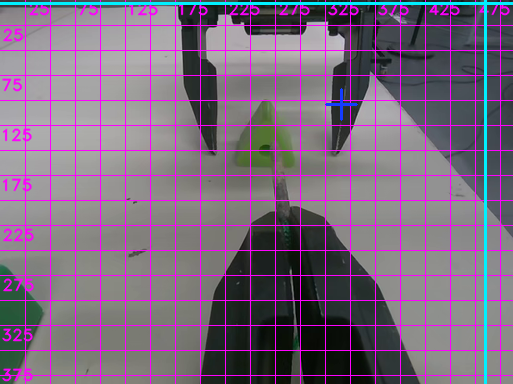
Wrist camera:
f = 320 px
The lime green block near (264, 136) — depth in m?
Roughly 0.170m from the viewpoint.

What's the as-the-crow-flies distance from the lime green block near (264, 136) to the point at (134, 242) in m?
About 0.084m.

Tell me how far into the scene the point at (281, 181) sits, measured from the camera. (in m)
The camera is 0.118m from the point at (281, 181).

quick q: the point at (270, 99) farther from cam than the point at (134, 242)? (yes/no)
Yes

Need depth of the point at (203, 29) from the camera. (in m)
Looks like 0.172m.

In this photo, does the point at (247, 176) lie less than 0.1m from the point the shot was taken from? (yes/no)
No

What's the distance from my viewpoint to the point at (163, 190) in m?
About 0.164m.

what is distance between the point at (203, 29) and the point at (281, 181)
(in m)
About 0.108m apart.

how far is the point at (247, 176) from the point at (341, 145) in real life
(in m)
Somewhere around 0.057m.

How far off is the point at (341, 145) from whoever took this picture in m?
It's roughly 0.182m from the lens.

